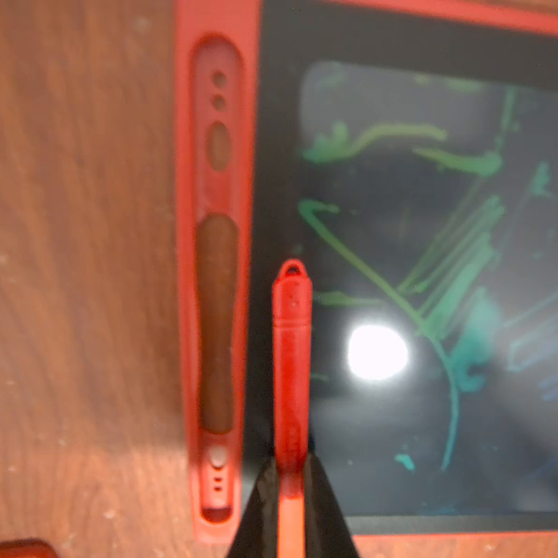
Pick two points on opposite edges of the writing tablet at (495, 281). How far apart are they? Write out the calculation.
Physical size ≈ 14.5 cm
Opposite edges: (495, 29), (495, 530)
Apparent size = 530 - 29 = 501 px
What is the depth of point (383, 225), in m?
0.07
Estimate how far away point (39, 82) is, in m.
0.06
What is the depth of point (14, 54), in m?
0.06
